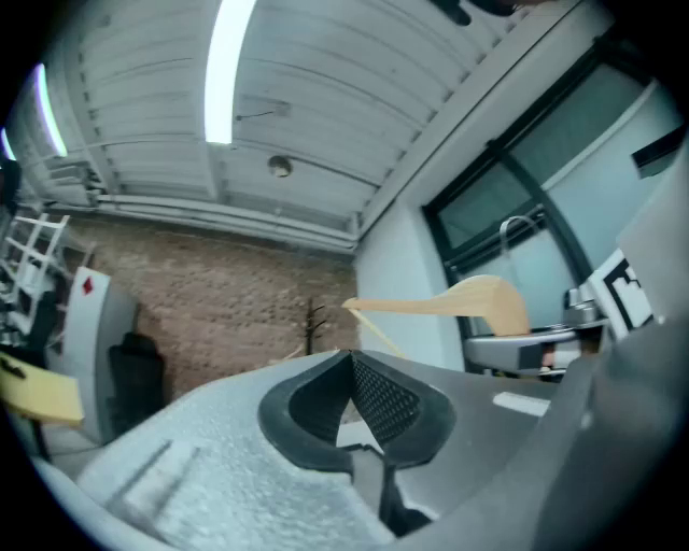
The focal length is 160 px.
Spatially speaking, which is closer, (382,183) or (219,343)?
(219,343)

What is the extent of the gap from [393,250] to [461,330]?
93.2 centimetres

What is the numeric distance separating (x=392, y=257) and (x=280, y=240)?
1.372m

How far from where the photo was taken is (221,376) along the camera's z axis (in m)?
1.144

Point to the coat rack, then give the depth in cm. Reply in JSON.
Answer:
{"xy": [309, 331], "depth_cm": 146.8}

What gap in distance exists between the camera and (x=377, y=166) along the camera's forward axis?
4.700 feet

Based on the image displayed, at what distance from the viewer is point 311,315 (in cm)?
154.8

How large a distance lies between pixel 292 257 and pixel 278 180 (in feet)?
2.971

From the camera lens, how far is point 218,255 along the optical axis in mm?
1559

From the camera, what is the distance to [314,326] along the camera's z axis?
1.695 metres

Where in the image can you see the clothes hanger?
(453,304)

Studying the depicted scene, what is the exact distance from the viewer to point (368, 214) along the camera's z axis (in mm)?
1876

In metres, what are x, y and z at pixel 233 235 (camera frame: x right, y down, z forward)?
(-1.369, -0.461, 1.723)

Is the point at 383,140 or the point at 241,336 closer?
the point at 383,140

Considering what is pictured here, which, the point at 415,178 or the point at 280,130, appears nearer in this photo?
the point at 280,130

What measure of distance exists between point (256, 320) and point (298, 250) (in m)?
0.975

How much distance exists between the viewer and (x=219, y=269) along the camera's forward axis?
4.961 feet

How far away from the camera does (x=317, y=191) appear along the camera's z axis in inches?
67.33

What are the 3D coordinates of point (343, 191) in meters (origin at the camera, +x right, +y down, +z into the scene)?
(-0.020, -0.930, 1.726)
